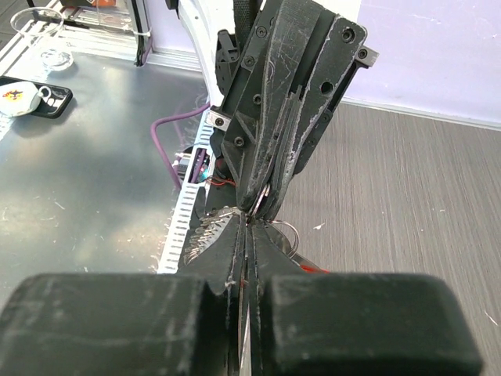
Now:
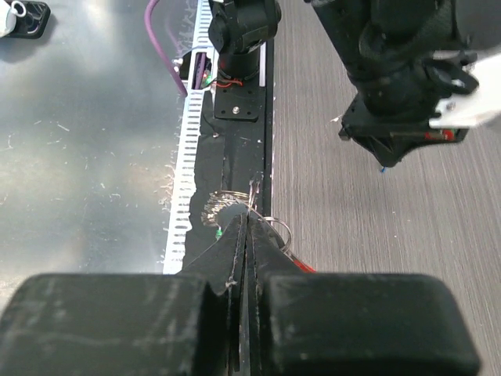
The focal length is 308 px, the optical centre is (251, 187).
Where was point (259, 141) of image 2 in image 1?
hidden
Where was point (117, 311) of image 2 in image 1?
on the gripper
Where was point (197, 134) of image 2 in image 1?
[187, 227]
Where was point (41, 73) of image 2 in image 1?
[50, 149]
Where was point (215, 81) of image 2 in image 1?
[210, 178]
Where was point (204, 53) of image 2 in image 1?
[204, 149]
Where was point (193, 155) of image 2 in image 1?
[180, 247]
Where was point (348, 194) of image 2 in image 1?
hidden
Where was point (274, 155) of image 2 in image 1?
hidden
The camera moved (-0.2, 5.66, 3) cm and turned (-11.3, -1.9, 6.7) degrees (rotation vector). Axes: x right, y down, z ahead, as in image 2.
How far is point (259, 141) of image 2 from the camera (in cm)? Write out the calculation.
Match in image 1: hidden, so can't triangulate
Depth by eye ≈ 46.5 cm
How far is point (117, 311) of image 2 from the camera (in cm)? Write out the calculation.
Match in image 1: it moves with the camera, so can't triangulate
Depth by eye ≈ 3.2 cm
